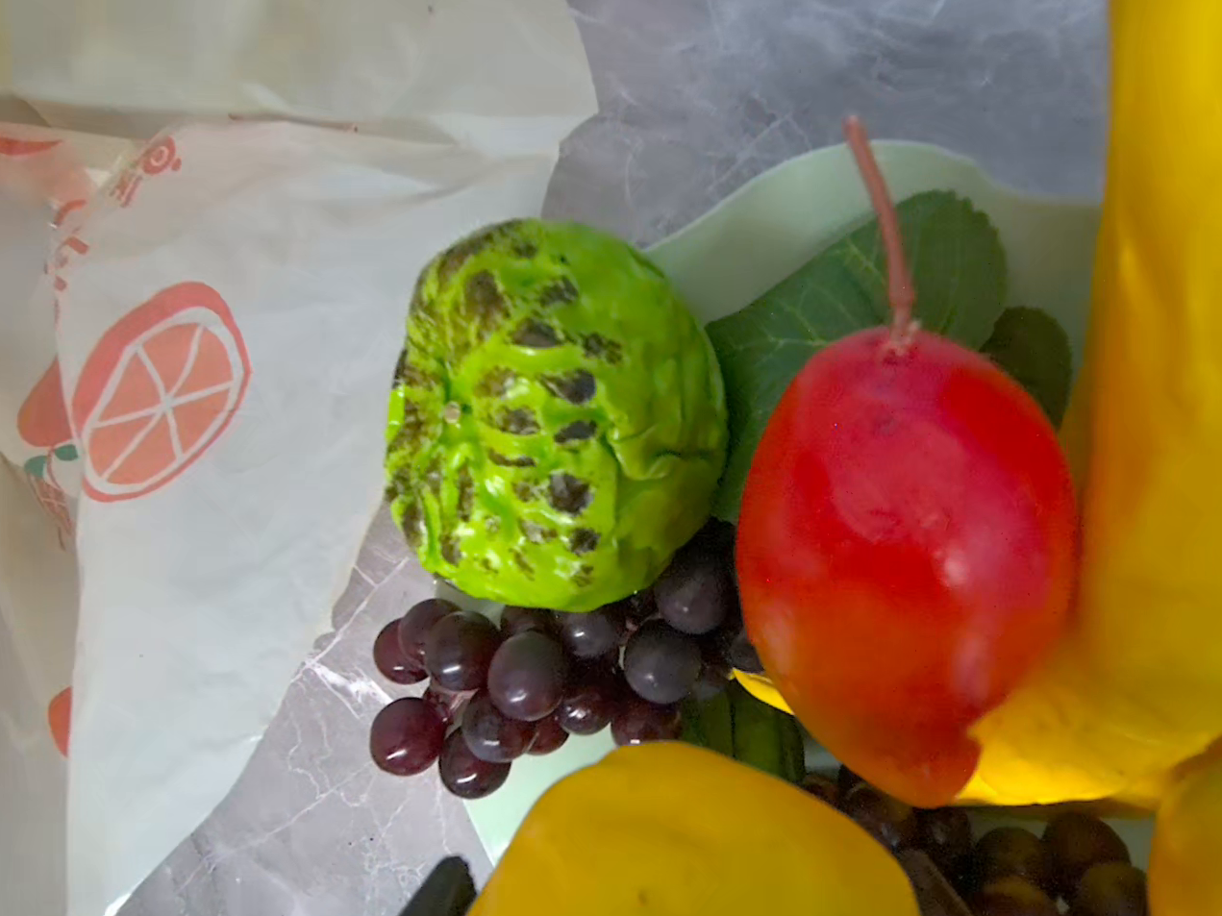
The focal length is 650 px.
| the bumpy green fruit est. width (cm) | 6.5 |
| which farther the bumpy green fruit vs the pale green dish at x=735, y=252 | pale green dish |
